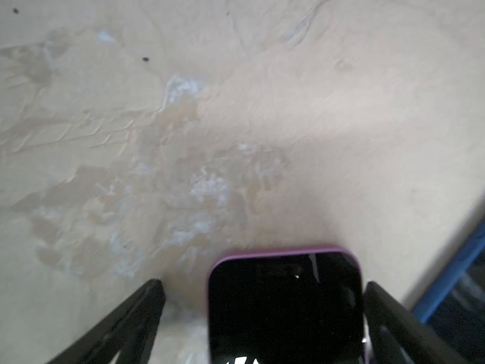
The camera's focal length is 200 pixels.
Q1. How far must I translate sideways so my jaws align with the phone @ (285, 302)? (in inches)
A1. right by 0.3 inches

